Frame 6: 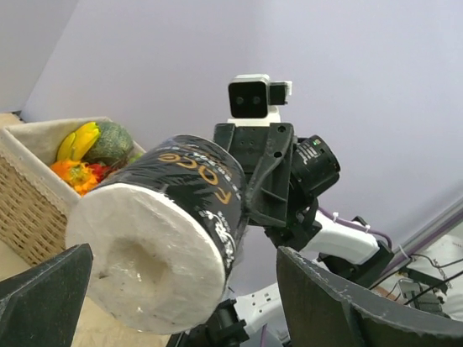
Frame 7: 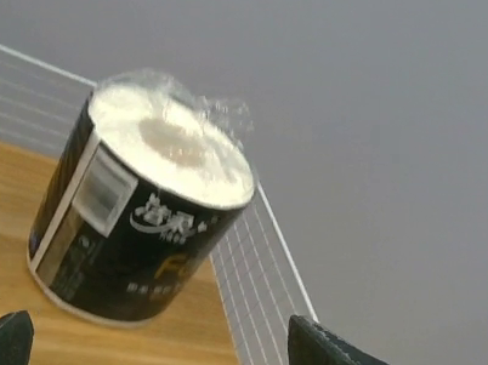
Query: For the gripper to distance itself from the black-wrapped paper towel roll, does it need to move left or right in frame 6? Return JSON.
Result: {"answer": "right"}
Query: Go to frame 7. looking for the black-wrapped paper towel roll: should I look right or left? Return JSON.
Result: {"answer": "left"}
